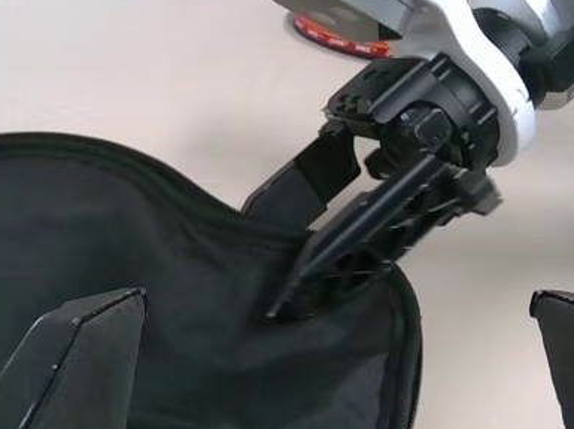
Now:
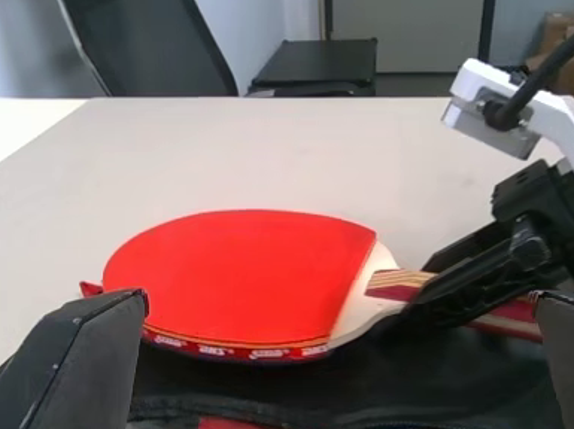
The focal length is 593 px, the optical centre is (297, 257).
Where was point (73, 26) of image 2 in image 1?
out of view
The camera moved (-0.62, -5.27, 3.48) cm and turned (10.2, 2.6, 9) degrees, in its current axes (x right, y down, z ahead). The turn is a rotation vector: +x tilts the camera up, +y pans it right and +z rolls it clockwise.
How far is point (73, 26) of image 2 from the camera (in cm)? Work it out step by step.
Same point in image 1: out of view, so can't triangulate
Depth by eye ≈ 93.8 cm
